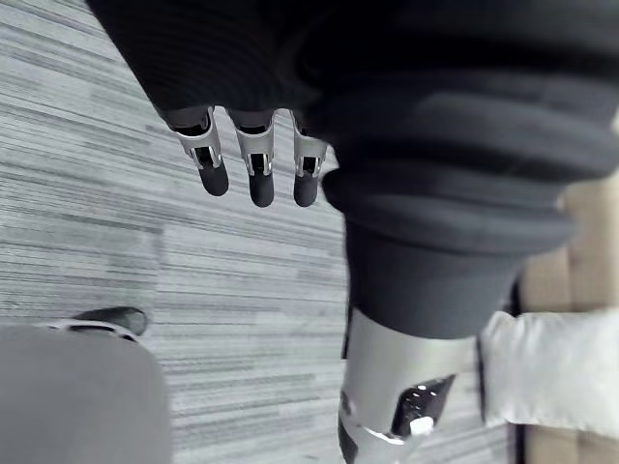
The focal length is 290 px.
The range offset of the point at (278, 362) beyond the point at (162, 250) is 10.1 cm.
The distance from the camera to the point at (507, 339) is 104.9 cm.
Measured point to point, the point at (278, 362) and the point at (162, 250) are 33.7 cm apart.
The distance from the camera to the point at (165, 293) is 54.2 cm.
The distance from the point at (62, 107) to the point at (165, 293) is 36.9 cm.
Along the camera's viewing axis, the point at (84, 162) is 51.0 cm out.
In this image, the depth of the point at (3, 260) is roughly 44.6 cm.
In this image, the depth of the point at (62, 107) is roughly 50.5 cm.
